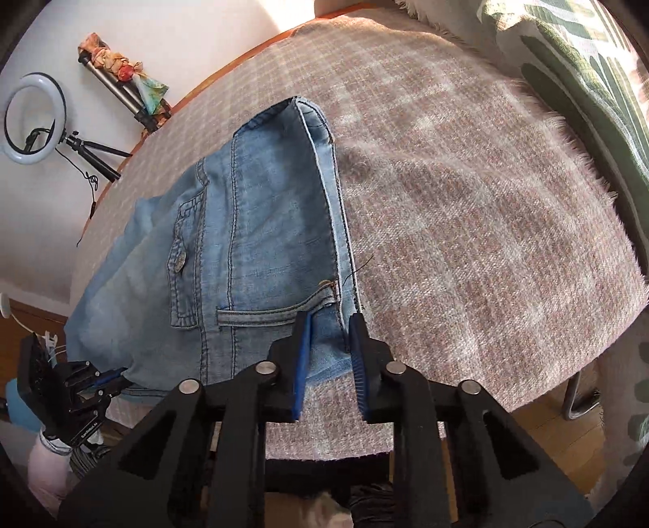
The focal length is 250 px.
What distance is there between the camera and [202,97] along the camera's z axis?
14.36 inches

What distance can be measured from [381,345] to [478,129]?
17.1 centimetres

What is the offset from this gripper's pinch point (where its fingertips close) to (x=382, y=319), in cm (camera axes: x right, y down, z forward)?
(3.1, 0.0, 0.8)

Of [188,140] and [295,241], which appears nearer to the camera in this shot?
[295,241]

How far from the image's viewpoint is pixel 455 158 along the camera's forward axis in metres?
0.147

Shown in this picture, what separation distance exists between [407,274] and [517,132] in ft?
0.481

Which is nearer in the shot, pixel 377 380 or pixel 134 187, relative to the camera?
pixel 377 380

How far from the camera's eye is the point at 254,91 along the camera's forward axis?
0.921 ft

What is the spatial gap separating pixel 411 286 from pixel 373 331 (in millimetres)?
34

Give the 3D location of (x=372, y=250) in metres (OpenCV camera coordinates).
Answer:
(0.029, -0.004, 0.152)

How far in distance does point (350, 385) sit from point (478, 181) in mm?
149

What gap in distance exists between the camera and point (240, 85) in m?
0.310

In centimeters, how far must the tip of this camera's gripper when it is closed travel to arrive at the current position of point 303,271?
3.5

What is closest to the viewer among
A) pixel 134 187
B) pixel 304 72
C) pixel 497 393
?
pixel 497 393

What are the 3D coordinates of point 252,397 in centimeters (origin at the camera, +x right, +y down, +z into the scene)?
(-2.1, 4.1, 6.3)

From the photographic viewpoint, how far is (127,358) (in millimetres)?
185

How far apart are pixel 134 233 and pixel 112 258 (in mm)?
65

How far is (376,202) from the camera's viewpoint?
160 mm

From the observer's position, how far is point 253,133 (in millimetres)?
191

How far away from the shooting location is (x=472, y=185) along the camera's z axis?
0.135 metres

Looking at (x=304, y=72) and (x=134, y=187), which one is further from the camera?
(x=134, y=187)

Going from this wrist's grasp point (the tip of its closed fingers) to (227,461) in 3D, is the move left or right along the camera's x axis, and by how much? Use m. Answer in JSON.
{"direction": "left", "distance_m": 0.024}

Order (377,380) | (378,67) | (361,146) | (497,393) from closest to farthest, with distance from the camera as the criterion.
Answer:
(377,380)
(497,393)
(361,146)
(378,67)

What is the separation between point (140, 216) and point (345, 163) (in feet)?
0.923

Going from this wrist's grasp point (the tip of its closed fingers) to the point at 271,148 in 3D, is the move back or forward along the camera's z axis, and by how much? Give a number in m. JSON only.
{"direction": "forward", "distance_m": 0.052}

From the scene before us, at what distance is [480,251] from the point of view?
0.126 m

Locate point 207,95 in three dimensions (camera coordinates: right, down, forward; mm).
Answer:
(-219, -299, 356)
